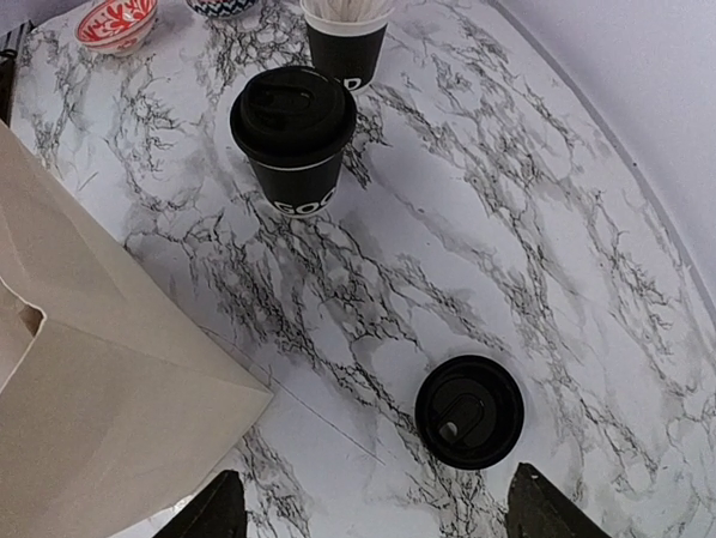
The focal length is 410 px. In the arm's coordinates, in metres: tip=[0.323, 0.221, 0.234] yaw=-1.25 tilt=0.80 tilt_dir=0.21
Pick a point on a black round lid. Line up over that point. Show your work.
Black round lid: pixel (469, 406)
Spot straight below the gripper: (344, 447)
Error right in the image ≈ 0.101 m
Error up in the image ≈ 0.030 m
Image right, in the arm's axes = (cos(yaw), sin(yaw)) = (cos(-1.25), sin(-1.25)) = (0.315, -0.949)
Image up, in the arm's axes = (-sin(yaw), cos(yaw)) = (0.949, 0.315)
Move = error right * image right + error up * image up = 0.101 * (0.315, -0.949) + 0.030 * (0.949, 0.315) = (0.060, -0.086) m
New position = tip + move = (0.323, 0.221) + (0.060, -0.086) = (0.383, 0.135) m
Distance to move = sqrt(0.060^2 + (-0.086)^2) = 0.105 m
Lined up before moving (within 0.02 m)? 0.105 >= 0.02, so no
